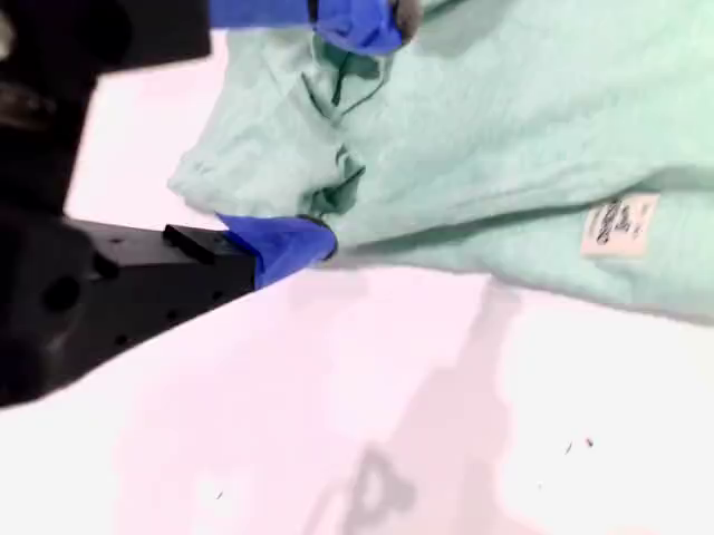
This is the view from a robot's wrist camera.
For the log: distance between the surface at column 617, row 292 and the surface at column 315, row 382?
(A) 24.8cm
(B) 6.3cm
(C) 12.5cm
(C) 12.5cm
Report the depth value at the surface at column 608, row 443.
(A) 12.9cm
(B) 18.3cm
(A) 12.9cm
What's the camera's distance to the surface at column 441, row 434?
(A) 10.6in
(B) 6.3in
(B) 6.3in
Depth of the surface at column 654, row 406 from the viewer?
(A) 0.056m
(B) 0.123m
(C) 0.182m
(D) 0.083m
(B) 0.123m
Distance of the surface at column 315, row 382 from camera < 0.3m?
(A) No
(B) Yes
(B) Yes
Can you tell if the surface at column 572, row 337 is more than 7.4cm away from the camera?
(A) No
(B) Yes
(B) Yes
